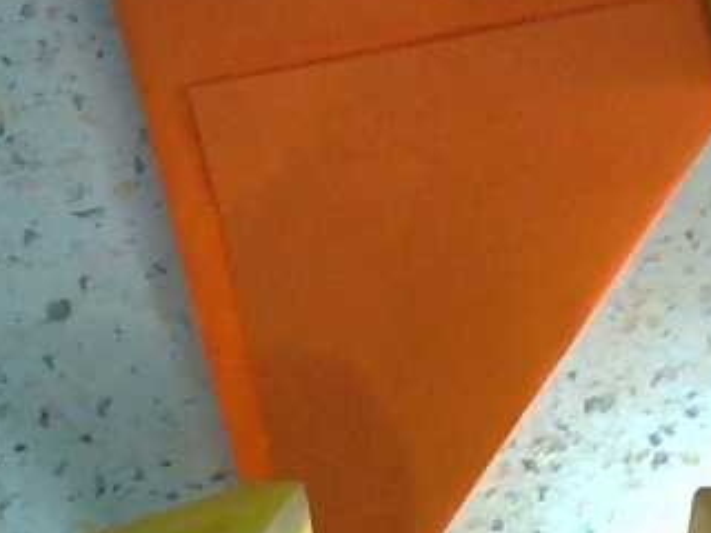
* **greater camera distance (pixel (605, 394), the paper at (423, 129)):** pixel (605, 394)
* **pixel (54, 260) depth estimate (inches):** 5.6
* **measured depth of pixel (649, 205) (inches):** 4.7
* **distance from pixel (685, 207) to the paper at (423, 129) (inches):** 2.3
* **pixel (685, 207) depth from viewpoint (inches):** 6.0
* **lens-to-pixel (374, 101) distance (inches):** 4.9
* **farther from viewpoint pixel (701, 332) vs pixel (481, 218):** pixel (701, 332)
